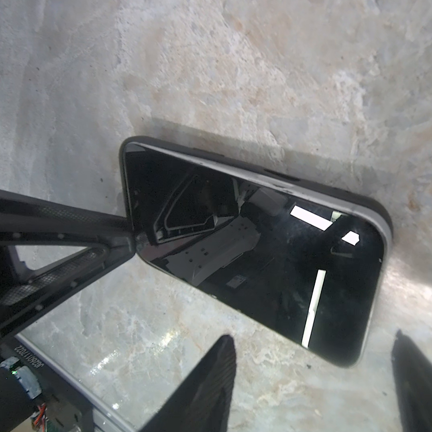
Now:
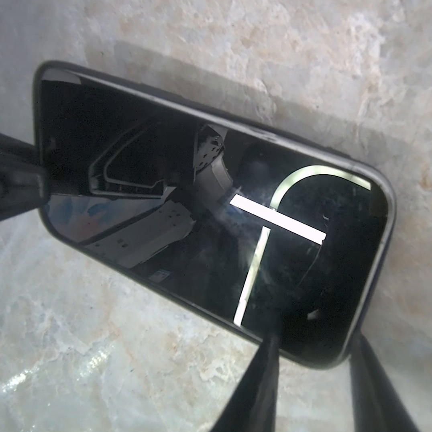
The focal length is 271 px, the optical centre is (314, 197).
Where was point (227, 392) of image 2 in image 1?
[275, 372]
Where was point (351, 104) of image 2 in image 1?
[344, 145]
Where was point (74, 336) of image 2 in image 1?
[155, 334]
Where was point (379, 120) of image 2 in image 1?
[368, 157]
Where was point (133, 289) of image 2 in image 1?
[193, 298]
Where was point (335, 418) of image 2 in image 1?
[362, 389]
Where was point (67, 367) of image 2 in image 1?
[153, 358]
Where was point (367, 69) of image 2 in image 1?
[354, 116]
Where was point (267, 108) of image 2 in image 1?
[277, 153]
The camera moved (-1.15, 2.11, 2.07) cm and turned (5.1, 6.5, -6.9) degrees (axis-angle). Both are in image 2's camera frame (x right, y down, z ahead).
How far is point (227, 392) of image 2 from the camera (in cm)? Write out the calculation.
In image 1: (275, 372)
Lens distortion: small, but non-square pixels can throw off triangulation
Depth by eye ≈ 12.9 cm
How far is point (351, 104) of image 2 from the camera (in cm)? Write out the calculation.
In image 1: (344, 145)
Lens distortion: small, but non-square pixels can throw off triangulation
Depth by eye ≈ 9.4 cm
